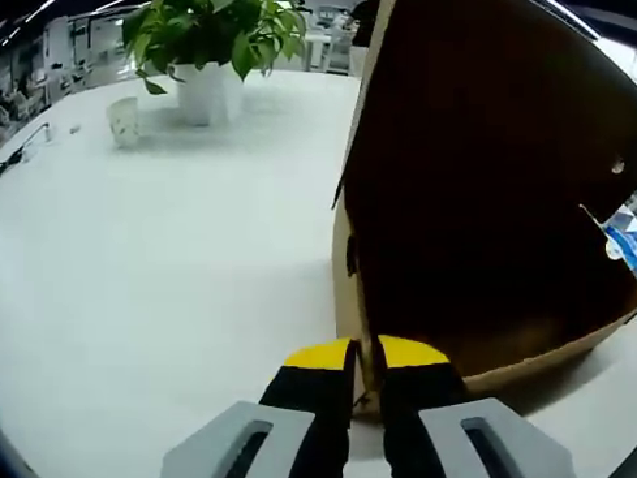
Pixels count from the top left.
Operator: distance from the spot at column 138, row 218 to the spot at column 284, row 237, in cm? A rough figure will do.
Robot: about 19 centimeters
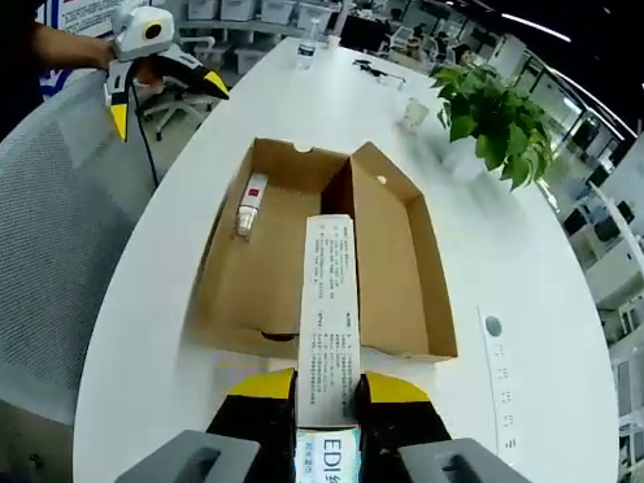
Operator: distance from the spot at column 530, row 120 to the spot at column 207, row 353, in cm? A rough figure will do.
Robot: about 75 centimeters
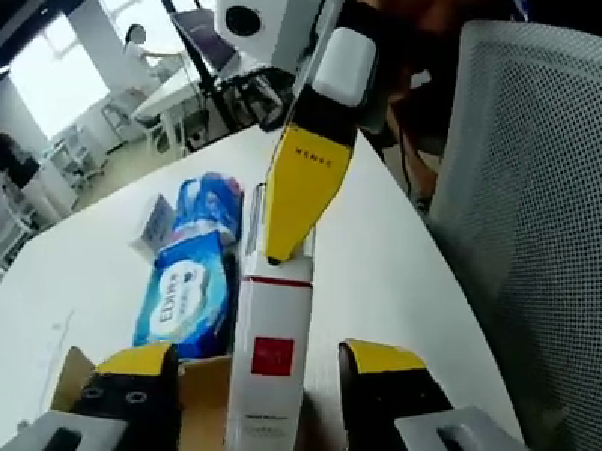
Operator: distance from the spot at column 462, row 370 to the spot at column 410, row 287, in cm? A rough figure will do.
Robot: about 10 centimeters
